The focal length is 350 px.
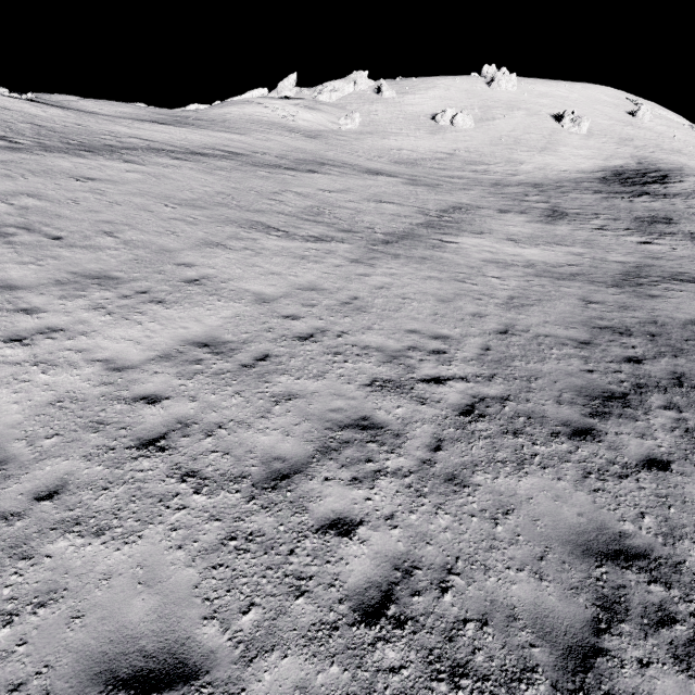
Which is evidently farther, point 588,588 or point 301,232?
point 301,232

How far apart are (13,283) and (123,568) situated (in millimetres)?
8138

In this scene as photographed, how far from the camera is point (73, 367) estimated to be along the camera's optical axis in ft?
22.0

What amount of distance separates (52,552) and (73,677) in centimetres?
142

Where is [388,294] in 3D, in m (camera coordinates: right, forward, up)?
(1.33, 11.37, 1.72)

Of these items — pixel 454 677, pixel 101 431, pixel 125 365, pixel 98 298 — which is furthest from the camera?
pixel 98 298

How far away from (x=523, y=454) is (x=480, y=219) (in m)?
19.7

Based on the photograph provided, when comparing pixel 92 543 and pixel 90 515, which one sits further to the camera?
pixel 90 515

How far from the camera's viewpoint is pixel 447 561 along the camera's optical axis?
4547 millimetres

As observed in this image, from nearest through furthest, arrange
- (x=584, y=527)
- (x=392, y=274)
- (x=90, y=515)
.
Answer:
(x=90, y=515)
(x=584, y=527)
(x=392, y=274)

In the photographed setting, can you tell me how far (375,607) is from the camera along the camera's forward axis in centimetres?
405

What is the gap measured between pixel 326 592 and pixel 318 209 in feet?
58.4

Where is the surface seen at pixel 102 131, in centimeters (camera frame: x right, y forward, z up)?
(-1855, 2633, 1633)

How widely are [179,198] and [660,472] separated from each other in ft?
60.9

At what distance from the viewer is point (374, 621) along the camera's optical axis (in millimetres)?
3932

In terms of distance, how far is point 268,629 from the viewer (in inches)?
149

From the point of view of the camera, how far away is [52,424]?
564 centimetres

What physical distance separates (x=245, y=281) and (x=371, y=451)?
276 inches

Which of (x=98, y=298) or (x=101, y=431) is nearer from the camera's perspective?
(x=101, y=431)

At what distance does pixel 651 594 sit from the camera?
4.38m

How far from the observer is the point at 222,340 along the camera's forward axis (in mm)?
8148

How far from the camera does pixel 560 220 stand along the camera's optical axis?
2438 cm

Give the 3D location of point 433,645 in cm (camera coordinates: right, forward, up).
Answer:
(94, 378, -325)
